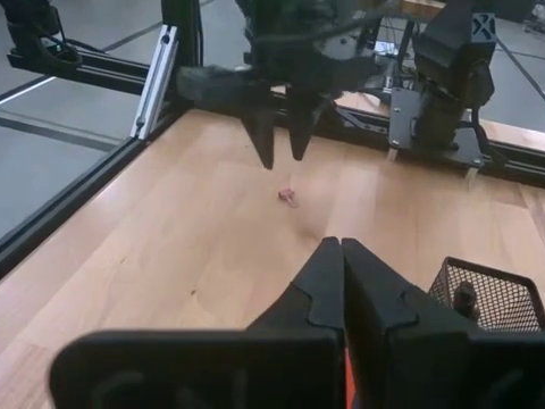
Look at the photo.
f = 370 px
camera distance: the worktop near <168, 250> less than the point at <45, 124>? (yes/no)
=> yes
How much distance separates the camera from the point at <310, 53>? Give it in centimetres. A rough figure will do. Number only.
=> 28
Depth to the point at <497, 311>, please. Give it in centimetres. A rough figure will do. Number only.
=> 21
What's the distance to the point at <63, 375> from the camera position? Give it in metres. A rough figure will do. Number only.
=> 0.04
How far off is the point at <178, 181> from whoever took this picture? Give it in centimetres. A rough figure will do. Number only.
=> 41
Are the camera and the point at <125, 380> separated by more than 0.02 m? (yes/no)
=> yes
